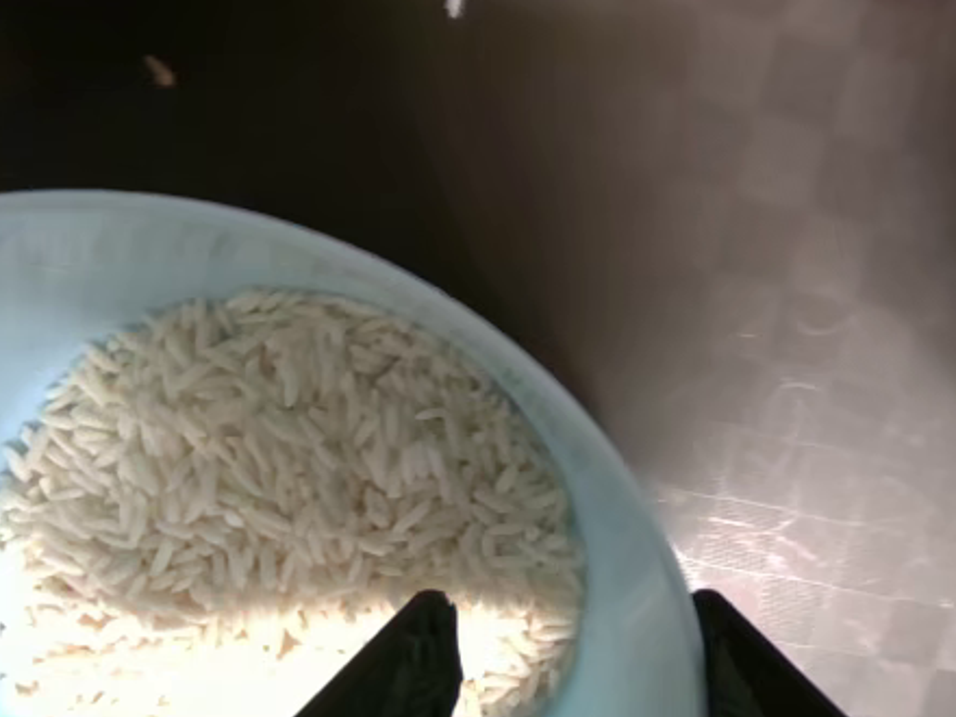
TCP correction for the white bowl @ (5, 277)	0.069 m to the left, then 0.045 m up
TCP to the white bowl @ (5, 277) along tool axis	0.014 m
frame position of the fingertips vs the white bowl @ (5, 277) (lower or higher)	lower
